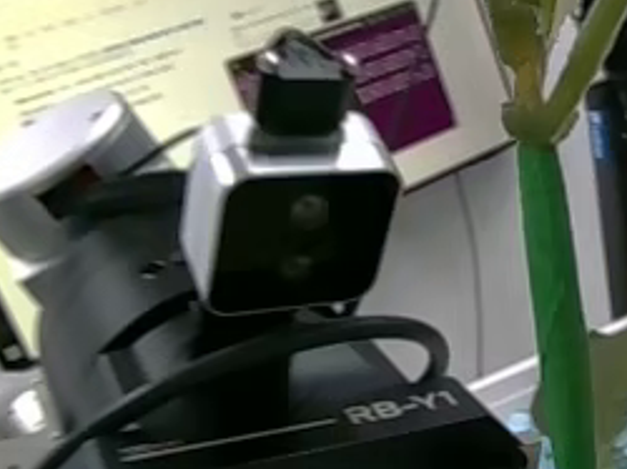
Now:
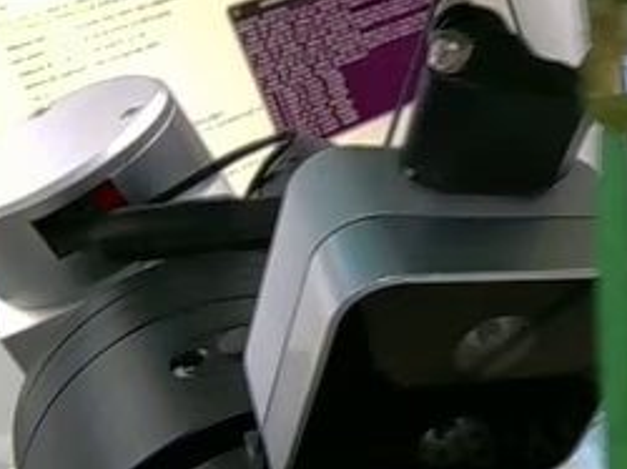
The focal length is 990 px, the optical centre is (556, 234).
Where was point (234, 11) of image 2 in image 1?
[232, 64]
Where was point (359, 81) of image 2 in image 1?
hidden
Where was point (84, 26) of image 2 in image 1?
[90, 80]
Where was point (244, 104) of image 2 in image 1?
hidden
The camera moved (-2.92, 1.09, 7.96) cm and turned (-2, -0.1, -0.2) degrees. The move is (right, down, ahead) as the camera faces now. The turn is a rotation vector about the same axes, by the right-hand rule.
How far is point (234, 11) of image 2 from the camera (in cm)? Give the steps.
Same point in image 1: (232, 64)
Lens distortion: small
Corrected for the turn = (232, 64) rotated by (2, 0.1, 0.2) degrees = (232, 27)
Disparity in y = 27 - 11 = 16 px
Pixels from centre = 27 - 234 = -207 px
Depth = (focal length · move down - pixels from centre · move ahead) / disparity = (990 · 1.09 - (-207) · 7.96) / 16 = (1079.1 - (-1647.72)) / 16 = 2726.82 / 16 = 170.4 cm
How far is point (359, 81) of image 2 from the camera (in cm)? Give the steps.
Same point in image 1: hidden, so can't triangulate
Depth ≈ 178.2 cm
